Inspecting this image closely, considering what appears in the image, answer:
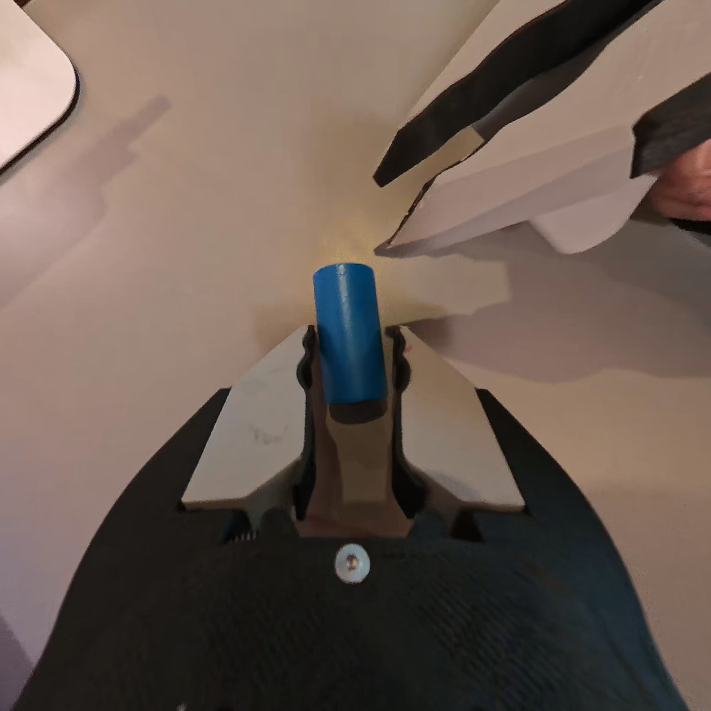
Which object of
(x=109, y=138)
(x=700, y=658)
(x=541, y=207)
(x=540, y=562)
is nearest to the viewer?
(x=540, y=562)

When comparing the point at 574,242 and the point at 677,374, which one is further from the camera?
the point at 677,374

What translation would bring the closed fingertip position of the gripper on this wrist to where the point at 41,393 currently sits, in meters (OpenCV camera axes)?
(-0.165, 0.034, 0.004)

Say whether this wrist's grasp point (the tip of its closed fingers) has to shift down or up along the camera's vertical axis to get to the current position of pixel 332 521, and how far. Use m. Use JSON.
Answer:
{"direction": "down", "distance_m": 0.096}

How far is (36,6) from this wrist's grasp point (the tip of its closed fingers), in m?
0.278

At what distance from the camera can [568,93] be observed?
0.232 feet

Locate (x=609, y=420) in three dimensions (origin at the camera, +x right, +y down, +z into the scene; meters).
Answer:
(0.126, 0.032, 0.148)

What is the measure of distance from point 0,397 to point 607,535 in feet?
0.841

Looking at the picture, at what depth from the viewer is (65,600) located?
0.049 meters

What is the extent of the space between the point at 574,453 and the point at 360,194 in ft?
0.571

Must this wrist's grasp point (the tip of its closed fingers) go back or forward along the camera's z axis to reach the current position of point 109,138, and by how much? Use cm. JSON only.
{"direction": "forward", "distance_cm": 1.9}

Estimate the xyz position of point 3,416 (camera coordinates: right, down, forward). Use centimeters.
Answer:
(-18.4, 3.2, 15.6)

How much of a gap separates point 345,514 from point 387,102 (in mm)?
225

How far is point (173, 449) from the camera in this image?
7.4 centimetres

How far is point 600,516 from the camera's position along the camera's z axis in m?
0.143

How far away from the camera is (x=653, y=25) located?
6.3 centimetres

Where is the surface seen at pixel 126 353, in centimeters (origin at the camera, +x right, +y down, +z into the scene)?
(-12.2, -0.1, 15.8)

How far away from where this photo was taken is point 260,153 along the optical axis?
0.552 ft

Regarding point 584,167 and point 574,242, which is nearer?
point 584,167

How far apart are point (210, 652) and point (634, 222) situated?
233 millimetres

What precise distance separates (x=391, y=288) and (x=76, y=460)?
18.6 centimetres

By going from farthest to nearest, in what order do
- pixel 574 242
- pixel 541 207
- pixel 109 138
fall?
pixel 109 138 → pixel 574 242 → pixel 541 207

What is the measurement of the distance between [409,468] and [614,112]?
3.52 inches

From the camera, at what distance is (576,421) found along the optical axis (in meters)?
0.148

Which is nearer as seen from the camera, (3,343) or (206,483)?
(206,483)

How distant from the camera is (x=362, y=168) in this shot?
0.166 m

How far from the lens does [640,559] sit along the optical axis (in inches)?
5.54
